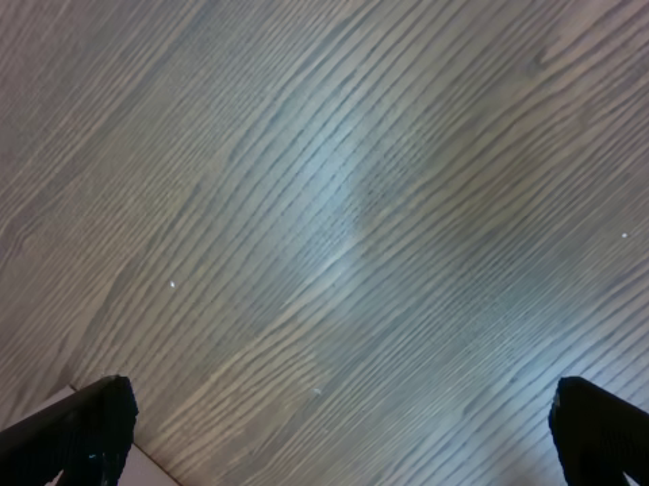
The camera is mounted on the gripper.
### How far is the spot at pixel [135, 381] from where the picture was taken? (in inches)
The depth is 15.8 inches.

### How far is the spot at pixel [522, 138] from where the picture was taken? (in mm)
Maybe 317 millimetres.

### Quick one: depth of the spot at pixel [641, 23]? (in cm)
About 29.2 centimetres from the camera.

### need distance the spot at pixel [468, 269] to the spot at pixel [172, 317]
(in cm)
Around 25.3 centimetres, point to point.

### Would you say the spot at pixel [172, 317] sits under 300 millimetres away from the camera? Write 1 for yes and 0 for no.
0

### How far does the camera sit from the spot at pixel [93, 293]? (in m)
It's 0.392 metres away.

